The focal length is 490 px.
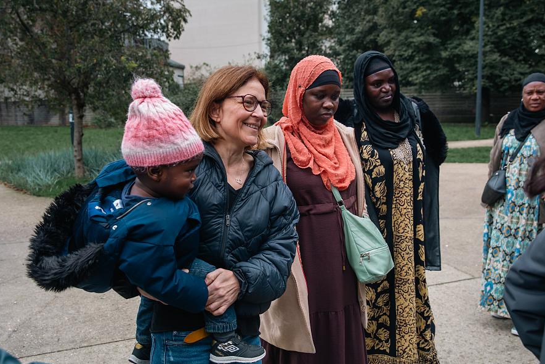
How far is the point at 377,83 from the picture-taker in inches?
120

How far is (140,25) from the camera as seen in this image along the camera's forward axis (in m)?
9.22

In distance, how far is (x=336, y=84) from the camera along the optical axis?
2.71 m

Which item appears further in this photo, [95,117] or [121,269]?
[95,117]

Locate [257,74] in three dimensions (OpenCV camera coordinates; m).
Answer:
(-0.07, -0.47, 2.16)

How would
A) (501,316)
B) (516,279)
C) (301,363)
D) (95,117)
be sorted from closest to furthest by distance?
(516,279) < (301,363) < (501,316) < (95,117)

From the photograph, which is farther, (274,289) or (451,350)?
(451,350)

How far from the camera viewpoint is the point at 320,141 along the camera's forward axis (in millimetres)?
2743

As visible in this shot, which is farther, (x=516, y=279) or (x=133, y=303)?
(x=133, y=303)

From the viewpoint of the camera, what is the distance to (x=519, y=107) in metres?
4.20

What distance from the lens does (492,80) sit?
2286 centimetres

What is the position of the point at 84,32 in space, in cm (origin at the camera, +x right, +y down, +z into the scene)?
(-339, -269, 882)

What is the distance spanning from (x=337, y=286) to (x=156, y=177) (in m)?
1.37

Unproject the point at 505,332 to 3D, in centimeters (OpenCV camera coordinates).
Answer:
(180, 116, 381)

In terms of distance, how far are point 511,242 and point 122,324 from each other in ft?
10.6

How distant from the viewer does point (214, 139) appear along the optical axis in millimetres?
2133

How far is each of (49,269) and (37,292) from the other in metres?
3.41

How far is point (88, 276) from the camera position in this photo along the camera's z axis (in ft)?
5.25

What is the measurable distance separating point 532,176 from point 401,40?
79.4ft

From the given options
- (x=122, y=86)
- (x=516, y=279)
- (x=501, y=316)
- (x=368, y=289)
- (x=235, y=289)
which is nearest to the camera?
(x=516, y=279)

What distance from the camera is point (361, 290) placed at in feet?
9.12

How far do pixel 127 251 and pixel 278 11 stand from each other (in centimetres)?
2017

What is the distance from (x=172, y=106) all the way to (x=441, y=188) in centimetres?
854
